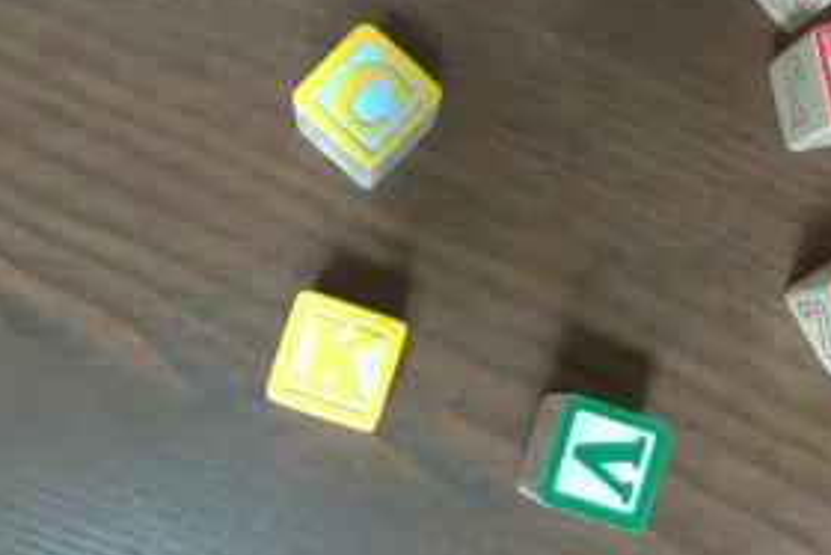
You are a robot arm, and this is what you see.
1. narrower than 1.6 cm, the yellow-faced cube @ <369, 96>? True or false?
False.
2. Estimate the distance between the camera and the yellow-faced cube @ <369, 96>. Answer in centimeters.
25.7
